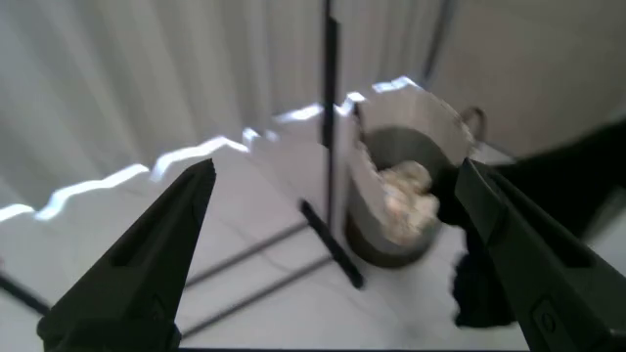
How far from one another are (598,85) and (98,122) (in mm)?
1851

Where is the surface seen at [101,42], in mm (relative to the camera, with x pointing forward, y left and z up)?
(1005, 676, 434)

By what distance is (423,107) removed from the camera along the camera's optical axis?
105.6 centimetres

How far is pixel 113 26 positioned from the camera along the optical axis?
3.304ft

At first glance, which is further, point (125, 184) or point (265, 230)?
point (125, 184)

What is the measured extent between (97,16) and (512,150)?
1.72 m

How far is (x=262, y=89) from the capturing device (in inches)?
54.41

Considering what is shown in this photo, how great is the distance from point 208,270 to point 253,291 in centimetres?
17.7

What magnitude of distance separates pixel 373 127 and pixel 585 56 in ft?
2.83

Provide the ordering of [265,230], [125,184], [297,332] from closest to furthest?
[297,332] → [265,230] → [125,184]

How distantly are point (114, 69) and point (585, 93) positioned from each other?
1724mm

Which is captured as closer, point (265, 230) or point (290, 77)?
point (265, 230)

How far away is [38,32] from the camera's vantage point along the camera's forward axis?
3.023 feet

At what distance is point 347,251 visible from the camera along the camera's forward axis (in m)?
1.10

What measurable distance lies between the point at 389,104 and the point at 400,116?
75 mm

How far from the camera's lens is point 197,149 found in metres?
1.43

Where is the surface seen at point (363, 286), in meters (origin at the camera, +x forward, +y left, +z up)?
(1.021, -0.165, -0.349)

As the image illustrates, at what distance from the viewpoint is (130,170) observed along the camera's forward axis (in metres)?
1.33

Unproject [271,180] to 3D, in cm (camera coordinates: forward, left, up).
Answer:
(136.2, 17.4, -1.2)

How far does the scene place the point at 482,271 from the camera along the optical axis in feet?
1.73

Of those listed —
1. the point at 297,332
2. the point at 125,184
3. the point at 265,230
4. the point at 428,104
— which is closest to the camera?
the point at 297,332

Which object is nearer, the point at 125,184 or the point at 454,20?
the point at 125,184

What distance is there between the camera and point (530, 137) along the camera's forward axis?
1403mm
